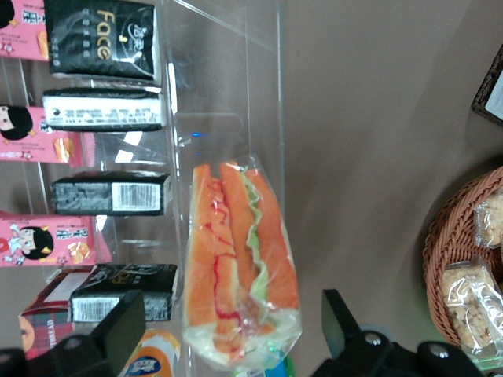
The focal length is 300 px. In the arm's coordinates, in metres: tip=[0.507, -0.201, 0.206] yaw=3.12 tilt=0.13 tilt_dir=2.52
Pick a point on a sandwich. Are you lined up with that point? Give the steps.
Sandwich: pixel (240, 259)
Going straight down, the gripper lands at: (235, 293)
Error right in the picture: about 0.002 m
Error up in the picture: about 0.024 m
Picture right, in the arm's axes = (cos(yaw), sin(yaw)) = (cos(3.12), sin(3.12)) = (-1.000, 0.022)
Picture up, in the arm's axes = (-sin(yaw), cos(yaw)) = (-0.022, -1.000)
Move = error right * picture right + error up * picture up = 0.002 * (-1.000, 0.022) + 0.024 * (-0.022, -1.000) = (-0.003, -0.024) m
Target = tip + move = (0.507, -0.201) + (-0.003, -0.024) = (0.504, -0.225) m
Distance to move = sqrt((-0.003)^2 + (-0.024)^2) = 0.024 m
Lined up (within 0.02 m)? 0.024 >= 0.02, so no
